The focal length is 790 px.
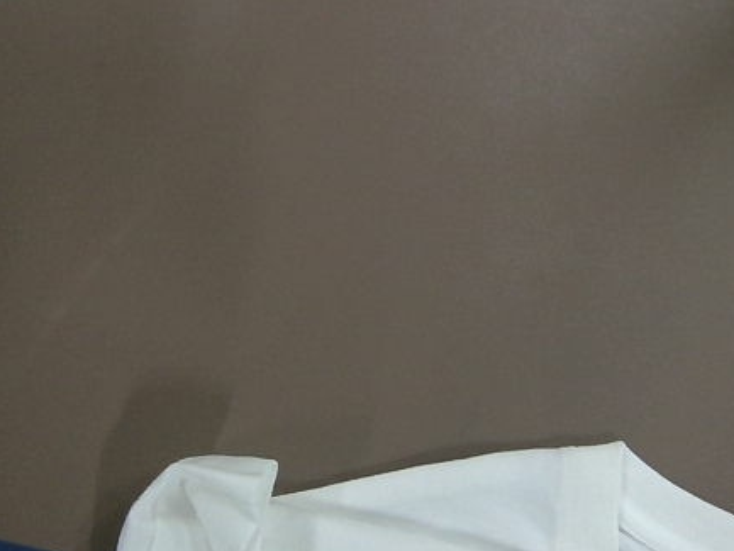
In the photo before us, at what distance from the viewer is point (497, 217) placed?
0.325 metres

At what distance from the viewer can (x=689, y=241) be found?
0.348m

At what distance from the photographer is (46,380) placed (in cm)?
26.8

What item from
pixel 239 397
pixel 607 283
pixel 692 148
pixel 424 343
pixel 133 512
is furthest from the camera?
pixel 692 148

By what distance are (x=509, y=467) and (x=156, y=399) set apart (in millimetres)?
135

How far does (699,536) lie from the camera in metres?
0.321

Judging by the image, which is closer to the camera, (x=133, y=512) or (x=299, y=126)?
(x=133, y=512)

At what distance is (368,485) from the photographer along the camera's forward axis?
289 mm

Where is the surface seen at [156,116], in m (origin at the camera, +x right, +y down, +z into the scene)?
(-0.079, -0.060, 0.294)

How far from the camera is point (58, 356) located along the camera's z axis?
0.270 m

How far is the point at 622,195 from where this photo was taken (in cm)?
34.3

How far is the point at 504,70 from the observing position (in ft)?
1.111

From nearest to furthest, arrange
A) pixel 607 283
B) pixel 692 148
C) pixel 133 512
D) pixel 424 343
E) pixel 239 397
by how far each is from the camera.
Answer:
pixel 133 512 < pixel 239 397 < pixel 424 343 < pixel 607 283 < pixel 692 148

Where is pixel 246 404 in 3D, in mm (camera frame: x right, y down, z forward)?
(-44, 47, 285)

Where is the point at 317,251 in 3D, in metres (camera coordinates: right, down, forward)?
(-0.019, -0.009, 0.302)

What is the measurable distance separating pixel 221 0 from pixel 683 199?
21.5 cm

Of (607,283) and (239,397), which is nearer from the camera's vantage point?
(239,397)

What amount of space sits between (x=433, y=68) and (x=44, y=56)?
0.499ft

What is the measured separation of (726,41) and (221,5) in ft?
0.770

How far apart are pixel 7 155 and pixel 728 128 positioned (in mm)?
307

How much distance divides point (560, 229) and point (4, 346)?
21.9 cm

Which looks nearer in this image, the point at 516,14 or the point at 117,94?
the point at 117,94

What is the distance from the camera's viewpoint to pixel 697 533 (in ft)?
1.053
